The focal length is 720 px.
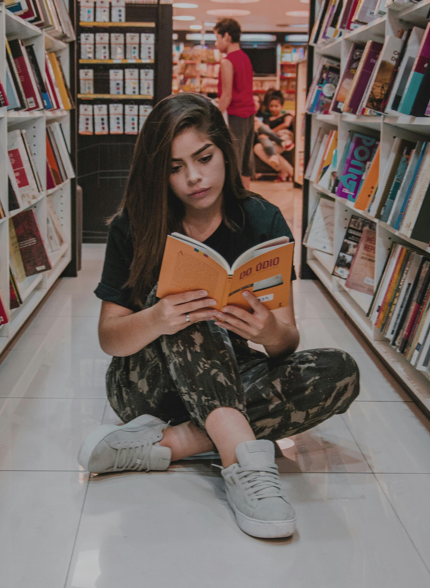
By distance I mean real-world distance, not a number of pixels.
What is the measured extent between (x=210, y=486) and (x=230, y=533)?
21 centimetres

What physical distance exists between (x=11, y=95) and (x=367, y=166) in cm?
151

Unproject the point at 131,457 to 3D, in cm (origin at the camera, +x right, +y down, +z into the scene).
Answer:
(-20, 40, 177)

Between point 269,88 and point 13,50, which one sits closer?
point 13,50

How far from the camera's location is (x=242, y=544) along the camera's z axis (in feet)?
4.94

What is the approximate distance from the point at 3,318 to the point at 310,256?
7.81 ft

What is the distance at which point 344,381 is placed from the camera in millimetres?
1789

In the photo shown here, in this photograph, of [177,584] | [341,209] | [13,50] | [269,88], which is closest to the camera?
[177,584]

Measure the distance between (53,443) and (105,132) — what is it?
11.5 ft

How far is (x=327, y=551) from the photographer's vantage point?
1.48m

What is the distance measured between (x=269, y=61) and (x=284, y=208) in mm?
7956

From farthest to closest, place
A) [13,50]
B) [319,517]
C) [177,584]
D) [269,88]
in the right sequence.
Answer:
1. [269,88]
2. [13,50]
3. [319,517]
4. [177,584]

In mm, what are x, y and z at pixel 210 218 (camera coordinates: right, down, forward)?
(-11, -189, 1806)

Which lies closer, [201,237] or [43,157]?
[201,237]

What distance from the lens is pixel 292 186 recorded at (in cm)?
1070

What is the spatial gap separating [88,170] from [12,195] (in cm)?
268

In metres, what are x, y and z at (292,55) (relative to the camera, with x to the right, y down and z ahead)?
(1.50, -4.64, 13.95)

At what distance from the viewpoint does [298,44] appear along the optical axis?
14197 millimetres

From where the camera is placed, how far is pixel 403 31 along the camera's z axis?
2470mm

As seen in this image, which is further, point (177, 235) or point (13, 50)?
point (13, 50)

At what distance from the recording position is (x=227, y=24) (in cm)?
601

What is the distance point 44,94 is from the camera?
3179mm

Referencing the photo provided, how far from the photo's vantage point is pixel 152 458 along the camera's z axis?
1.78 metres
